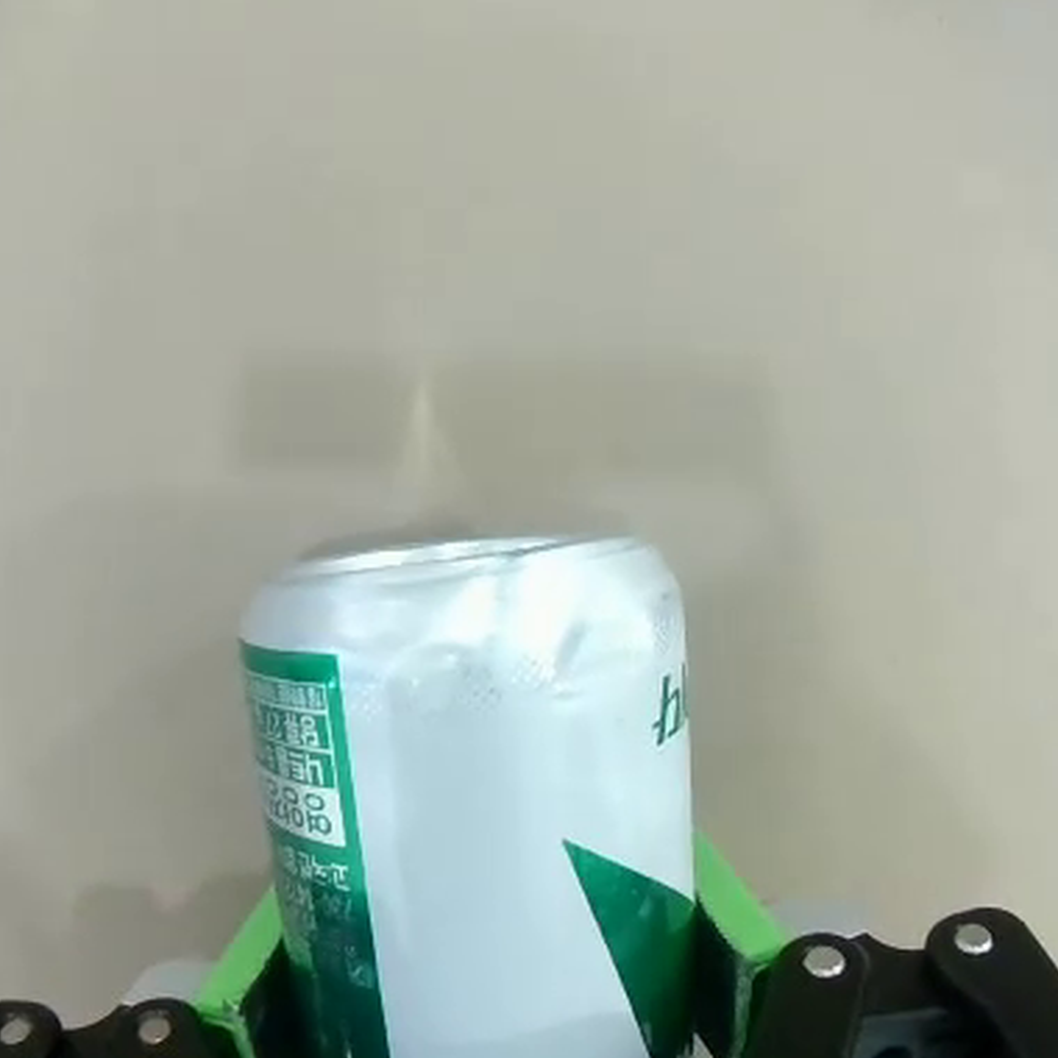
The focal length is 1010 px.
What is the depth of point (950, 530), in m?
0.14
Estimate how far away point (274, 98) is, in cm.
13.7
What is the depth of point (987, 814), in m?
0.15
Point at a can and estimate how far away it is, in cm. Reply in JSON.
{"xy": [469, 705], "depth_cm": 9.4}
